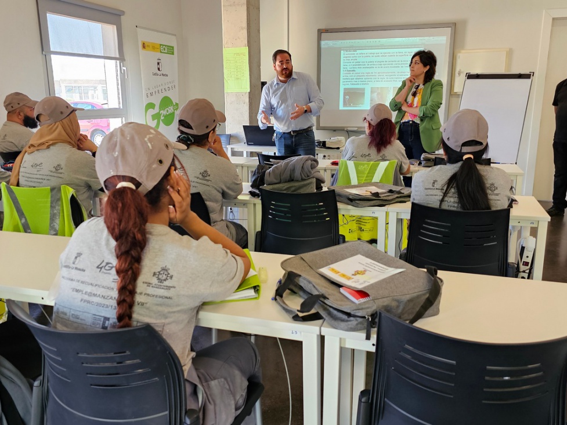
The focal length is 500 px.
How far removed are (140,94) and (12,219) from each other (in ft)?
13.9

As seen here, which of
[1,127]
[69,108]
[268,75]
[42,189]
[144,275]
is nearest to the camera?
[144,275]

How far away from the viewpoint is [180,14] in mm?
7184

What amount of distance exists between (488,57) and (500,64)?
156 millimetres

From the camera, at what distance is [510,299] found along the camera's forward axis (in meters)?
1.43

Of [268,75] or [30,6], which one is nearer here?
[30,6]

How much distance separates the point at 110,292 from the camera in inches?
48.0

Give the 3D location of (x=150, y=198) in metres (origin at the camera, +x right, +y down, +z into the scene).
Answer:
(-0.35, -0.04, 1.33)

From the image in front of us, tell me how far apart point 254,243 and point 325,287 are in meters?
1.64

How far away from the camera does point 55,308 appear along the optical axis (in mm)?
1310

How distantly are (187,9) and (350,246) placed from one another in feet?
21.4

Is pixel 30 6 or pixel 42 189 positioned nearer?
pixel 42 189

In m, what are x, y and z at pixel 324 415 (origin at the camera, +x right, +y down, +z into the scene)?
(0.11, 0.56, 1.38)

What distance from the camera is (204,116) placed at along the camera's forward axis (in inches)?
103

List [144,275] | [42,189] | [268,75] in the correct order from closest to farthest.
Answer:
1. [144,275]
2. [42,189]
3. [268,75]

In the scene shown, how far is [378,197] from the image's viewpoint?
265cm

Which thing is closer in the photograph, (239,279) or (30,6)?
(239,279)

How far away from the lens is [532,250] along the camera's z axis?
7.75 ft

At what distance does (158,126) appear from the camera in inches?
271

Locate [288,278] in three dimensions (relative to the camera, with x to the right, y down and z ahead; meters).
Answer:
(0.01, 0.19, 1.40)

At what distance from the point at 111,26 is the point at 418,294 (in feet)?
19.0

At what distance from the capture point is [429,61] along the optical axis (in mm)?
4677

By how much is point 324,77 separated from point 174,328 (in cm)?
580
